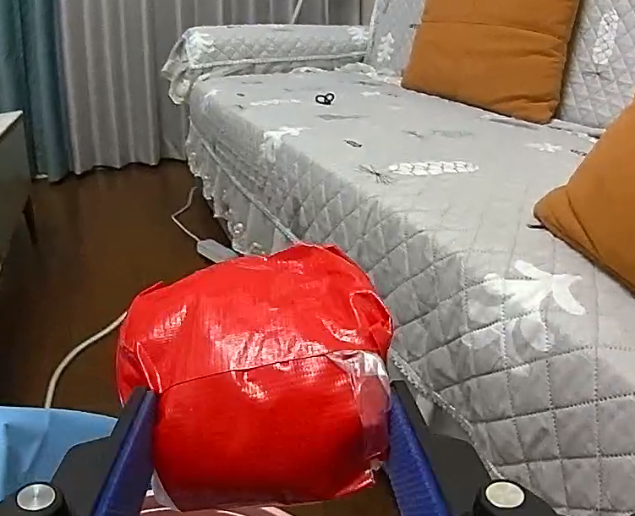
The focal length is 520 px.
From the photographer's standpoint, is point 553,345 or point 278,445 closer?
point 278,445

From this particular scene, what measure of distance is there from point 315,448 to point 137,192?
6.275 ft

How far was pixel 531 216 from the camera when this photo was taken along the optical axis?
495 millimetres

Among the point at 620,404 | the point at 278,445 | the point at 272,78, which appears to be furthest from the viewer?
the point at 272,78

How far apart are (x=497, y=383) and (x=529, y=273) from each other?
8.8 cm

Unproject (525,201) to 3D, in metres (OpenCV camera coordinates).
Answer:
(0.230, -0.062, 0.540)

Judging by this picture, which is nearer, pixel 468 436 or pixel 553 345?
pixel 553 345

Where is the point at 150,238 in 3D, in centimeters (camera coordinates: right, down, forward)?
(-48.8, -5.8, 147.3)

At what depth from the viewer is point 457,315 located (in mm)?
417

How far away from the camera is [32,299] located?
1.128 meters

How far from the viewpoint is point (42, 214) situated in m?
1.662

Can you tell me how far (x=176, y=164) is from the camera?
7.115ft

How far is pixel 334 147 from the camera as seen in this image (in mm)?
743

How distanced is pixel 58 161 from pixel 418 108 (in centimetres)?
157.9

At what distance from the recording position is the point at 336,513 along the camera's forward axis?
64.9cm

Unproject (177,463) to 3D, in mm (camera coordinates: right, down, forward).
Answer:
(-30, 45, 104)

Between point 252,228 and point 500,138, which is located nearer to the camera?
point 500,138

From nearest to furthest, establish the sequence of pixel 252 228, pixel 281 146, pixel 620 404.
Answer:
pixel 620 404 < pixel 281 146 < pixel 252 228

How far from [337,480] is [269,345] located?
0.111 ft

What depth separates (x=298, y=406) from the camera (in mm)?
104

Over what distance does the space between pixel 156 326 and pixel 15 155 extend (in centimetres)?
128.1

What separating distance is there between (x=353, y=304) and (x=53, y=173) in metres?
2.178

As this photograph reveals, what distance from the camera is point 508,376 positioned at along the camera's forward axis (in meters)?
0.359
